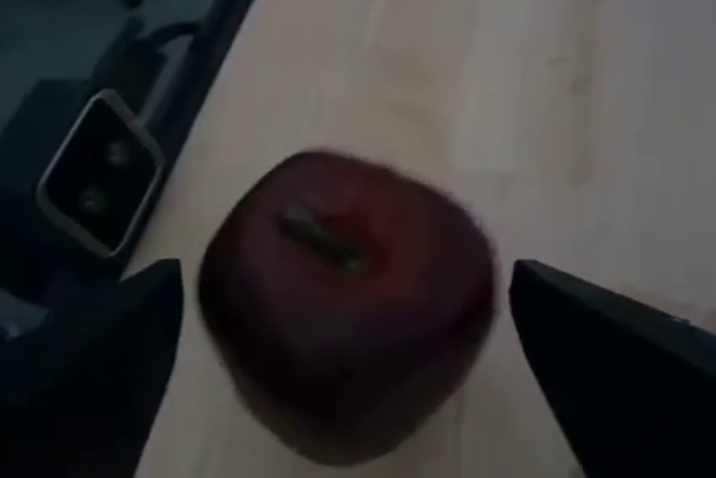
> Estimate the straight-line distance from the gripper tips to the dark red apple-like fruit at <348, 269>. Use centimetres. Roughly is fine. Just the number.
1
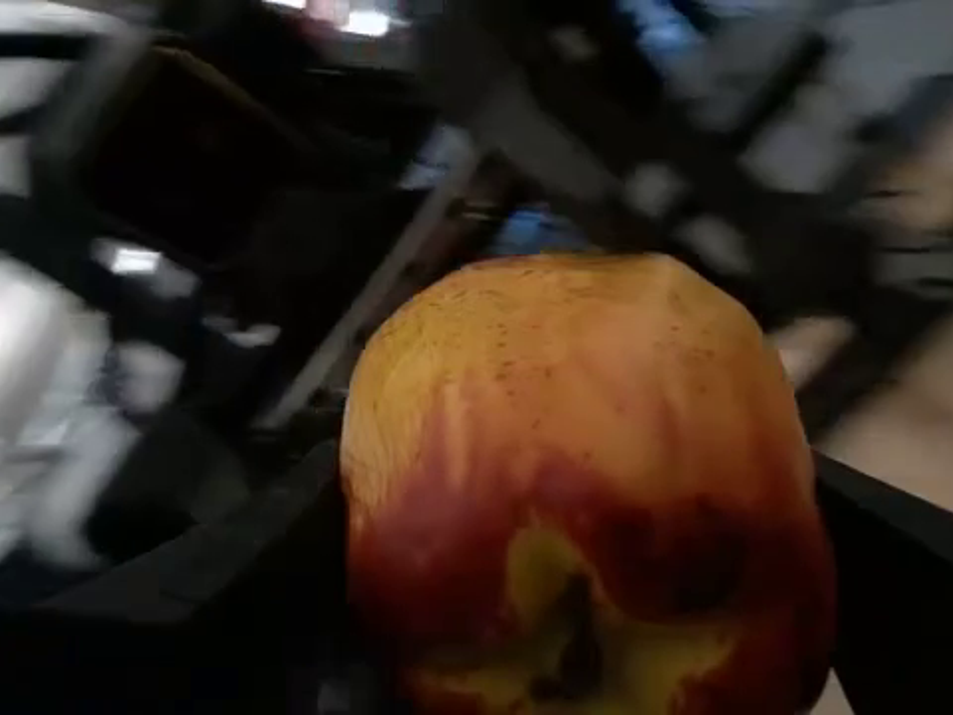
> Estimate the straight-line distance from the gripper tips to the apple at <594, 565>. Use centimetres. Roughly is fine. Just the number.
4
